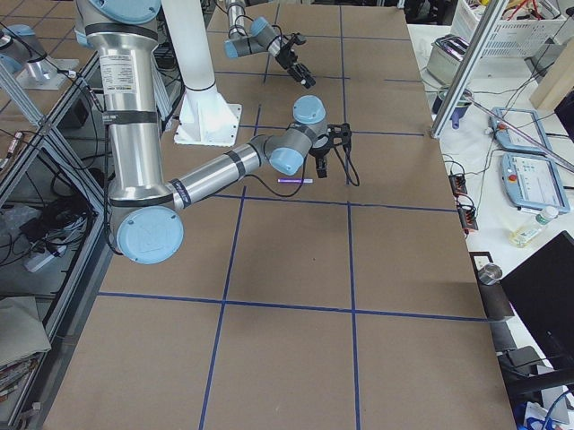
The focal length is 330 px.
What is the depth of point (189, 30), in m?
1.09
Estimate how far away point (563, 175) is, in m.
1.46
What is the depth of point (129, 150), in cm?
59.5
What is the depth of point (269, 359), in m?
0.93
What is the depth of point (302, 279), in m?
1.06
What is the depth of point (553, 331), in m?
0.84
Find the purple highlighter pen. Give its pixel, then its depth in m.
(289, 181), 1.292 m
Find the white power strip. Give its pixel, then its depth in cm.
(31, 264), 186.8 cm
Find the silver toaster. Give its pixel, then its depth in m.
(447, 52), 1.759 m
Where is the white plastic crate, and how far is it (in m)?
(522, 25), 1.830 m
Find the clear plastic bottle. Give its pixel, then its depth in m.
(522, 236), 1.208 m
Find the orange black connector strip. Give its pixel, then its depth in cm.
(468, 215), 128.1 cm
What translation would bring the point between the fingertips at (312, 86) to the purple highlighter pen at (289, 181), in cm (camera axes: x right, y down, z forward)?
-9.5, 39.1, -5.4
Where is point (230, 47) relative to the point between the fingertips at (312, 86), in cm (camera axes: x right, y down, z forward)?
-33.8, -17.4, 3.6
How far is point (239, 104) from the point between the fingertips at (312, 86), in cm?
39.0
